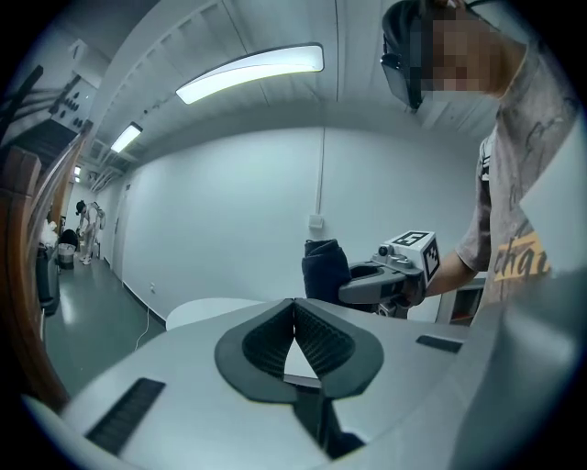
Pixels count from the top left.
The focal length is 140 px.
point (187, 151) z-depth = 52.2 inches
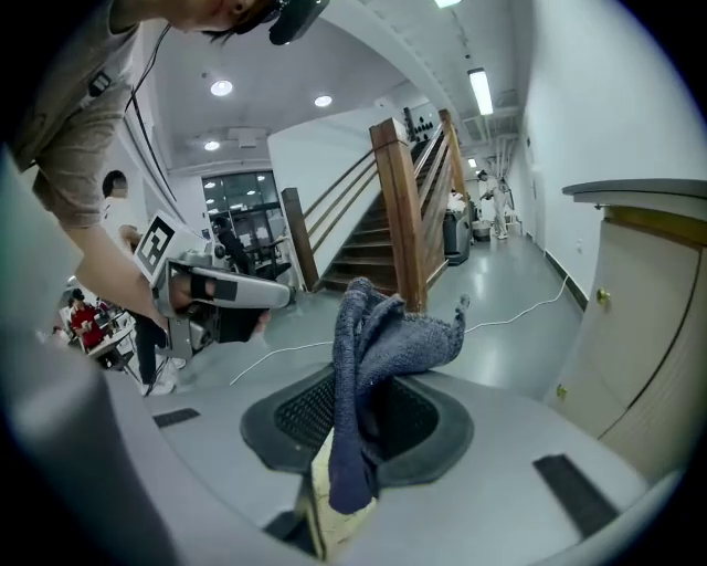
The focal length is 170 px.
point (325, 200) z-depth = 84.2 inches
